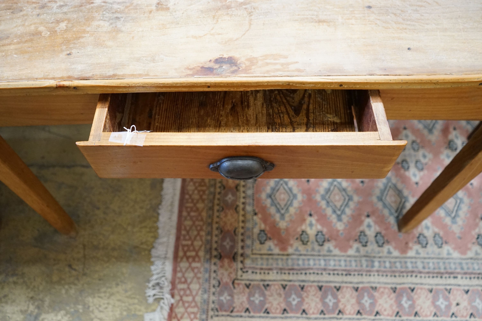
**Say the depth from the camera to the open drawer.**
27.4 in

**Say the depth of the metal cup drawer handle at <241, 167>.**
27.9 in

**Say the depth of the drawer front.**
26.8 in

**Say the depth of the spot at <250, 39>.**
29.9 in

